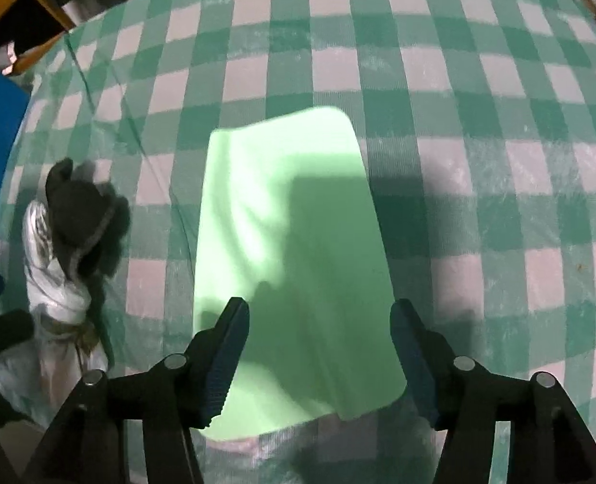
the depth at the spot at x=299, y=196?
[A] 8cm
[B] 31cm
[C] 4cm
[D] 16cm
-> [D]
Verify: the spot at x=375, y=355 has smaller depth from the camera than the spot at x=163, y=235.
[A] Yes
[B] No
-> [A]
Which one is closer up, the spot at x=405, y=450 or the spot at x=372, y=33?
[A] the spot at x=372, y=33
[B] the spot at x=405, y=450
-> [B]
Range to the spot at x=205, y=452?
[A] 23cm
[B] 13cm
[C] 4cm
[D] 7cm
-> [B]
How far is the spot at x=295, y=272 from me, looking through this camera?
[A] 9cm
[B] 5cm
[C] 15cm
-> [C]
Quick check: how far is the spot at x=205, y=452 from the spot at x=295, y=272?
[A] 11cm
[B] 8cm
[C] 17cm
[D] 25cm
-> [A]
The spot at x=163, y=235 from the spot at x=405, y=450, distance?
[A] 9cm
[B] 18cm
-> [B]
Can you measure the spot at x=375, y=355 to the spot at x=372, y=33?
[A] 20cm
[B] 41cm
[C] 85cm
-> [A]
